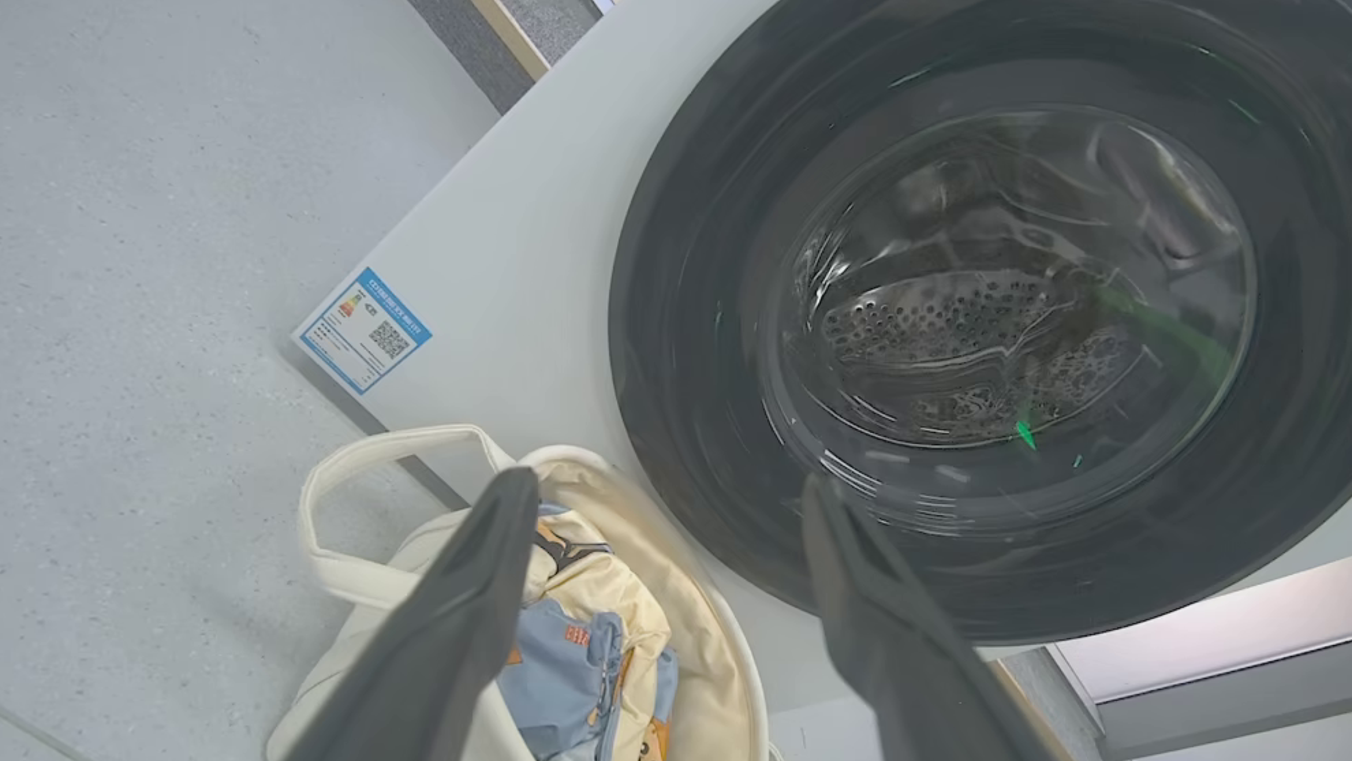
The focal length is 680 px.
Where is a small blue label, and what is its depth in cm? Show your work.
Location: (366, 334)
Opposite edges: (334, 303), (395, 365)
Size in the image = sqrt((395 - 334)**2 + (365 - 303)**2) = 87 px
Physical size ~ 6.7 cm
Distance = focal length * physical size / size in the image = 680 * 6.7 / 87 = 52.4 cm
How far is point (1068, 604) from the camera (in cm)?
50.7
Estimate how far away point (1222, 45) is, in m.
0.33
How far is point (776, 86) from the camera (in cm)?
36.2
